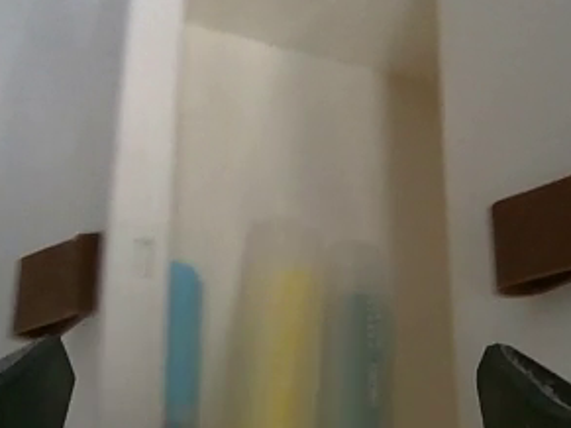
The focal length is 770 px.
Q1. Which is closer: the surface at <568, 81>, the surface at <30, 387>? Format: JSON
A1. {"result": "surface at <30, 387>"}

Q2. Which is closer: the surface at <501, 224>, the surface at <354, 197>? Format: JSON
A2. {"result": "surface at <501, 224>"}

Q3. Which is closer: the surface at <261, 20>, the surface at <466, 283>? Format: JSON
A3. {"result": "surface at <466, 283>"}

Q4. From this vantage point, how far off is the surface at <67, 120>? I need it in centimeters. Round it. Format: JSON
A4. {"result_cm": 33}

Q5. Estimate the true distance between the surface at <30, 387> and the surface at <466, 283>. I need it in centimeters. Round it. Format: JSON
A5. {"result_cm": 10}

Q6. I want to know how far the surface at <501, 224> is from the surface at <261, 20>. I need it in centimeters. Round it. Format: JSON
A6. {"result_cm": 14}

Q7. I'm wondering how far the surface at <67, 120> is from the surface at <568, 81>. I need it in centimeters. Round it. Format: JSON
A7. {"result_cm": 23}

